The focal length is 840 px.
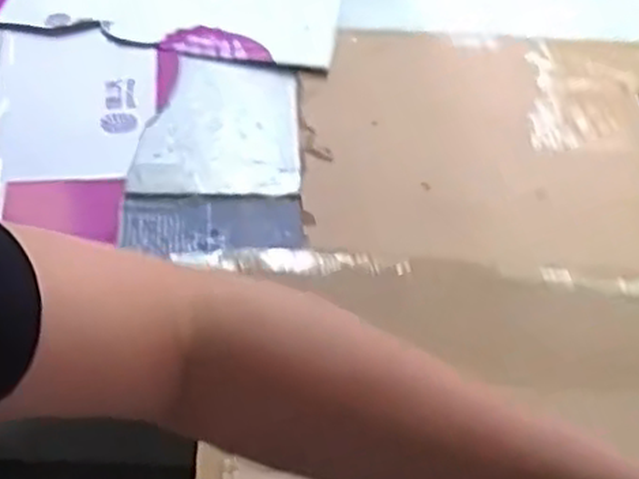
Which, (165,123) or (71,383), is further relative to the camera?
(165,123)

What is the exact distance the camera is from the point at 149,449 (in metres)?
0.82

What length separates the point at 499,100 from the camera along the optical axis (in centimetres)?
93.2

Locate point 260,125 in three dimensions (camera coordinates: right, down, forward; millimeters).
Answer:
(-62, -118, 861)

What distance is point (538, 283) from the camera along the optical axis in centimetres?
76.2

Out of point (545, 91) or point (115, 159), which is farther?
point (545, 91)

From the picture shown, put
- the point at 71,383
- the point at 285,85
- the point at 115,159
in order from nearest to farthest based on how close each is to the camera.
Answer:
the point at 71,383 → the point at 115,159 → the point at 285,85

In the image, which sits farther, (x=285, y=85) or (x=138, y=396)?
(x=285, y=85)

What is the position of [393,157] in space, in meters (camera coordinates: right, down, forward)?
(0.072, -0.086, 0.879)

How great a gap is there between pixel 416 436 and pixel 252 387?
0.07 m

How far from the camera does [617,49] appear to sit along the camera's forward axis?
1009mm

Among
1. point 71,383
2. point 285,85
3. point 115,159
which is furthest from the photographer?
point 285,85

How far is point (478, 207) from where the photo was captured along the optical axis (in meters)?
0.85

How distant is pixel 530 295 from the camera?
757 millimetres

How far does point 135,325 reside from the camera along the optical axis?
1.083 feet

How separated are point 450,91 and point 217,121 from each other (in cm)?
25.8

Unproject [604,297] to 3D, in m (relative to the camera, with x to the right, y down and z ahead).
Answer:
(0.236, 0.046, 0.773)

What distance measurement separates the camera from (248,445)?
36.5 centimetres

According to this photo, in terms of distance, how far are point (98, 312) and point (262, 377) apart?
7.0cm

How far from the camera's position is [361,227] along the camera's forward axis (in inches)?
32.00

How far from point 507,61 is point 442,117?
0.374 feet

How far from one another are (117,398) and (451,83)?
27.04 inches

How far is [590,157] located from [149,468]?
0.54 meters
